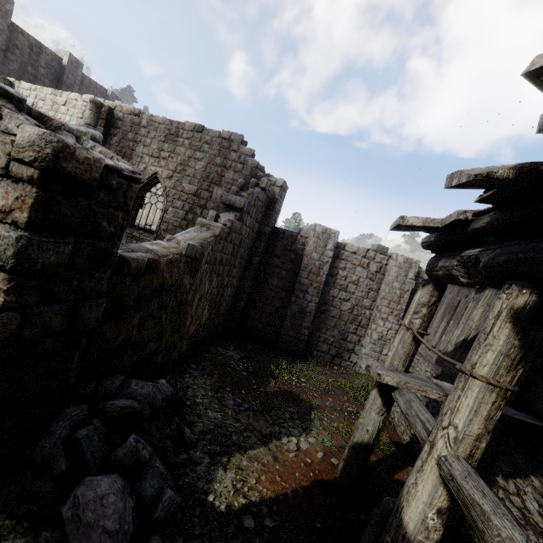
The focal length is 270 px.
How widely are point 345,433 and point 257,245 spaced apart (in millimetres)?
7838

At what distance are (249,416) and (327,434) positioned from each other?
209 cm

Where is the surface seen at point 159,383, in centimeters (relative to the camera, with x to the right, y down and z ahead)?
(-247, 249, 601)

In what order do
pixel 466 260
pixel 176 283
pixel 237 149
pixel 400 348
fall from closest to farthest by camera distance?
pixel 466 260, pixel 400 348, pixel 176 283, pixel 237 149

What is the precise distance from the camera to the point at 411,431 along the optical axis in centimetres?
780

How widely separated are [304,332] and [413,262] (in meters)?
6.34

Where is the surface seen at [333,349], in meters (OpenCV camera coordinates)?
(3.18, 3.96, 13.86)

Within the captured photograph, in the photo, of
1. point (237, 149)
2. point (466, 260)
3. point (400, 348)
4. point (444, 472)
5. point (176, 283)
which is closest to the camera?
point (444, 472)

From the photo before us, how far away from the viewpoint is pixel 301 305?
13211 millimetres

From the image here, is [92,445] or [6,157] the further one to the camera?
[92,445]

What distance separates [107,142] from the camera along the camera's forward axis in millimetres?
14008

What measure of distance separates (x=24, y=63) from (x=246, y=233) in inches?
842

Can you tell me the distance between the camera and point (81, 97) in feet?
46.5

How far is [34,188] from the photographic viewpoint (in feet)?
8.79

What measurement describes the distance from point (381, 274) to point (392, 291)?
979 millimetres

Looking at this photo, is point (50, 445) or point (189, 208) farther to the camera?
point (189, 208)

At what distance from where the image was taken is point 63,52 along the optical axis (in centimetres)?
2033

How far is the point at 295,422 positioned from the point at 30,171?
7475 millimetres

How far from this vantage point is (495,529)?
76.3 inches

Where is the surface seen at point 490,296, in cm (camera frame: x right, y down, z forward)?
(536, 61, 664)

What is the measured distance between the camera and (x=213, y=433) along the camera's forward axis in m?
5.83

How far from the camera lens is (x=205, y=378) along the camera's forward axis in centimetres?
802

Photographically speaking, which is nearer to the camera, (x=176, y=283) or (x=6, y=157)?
(x=6, y=157)
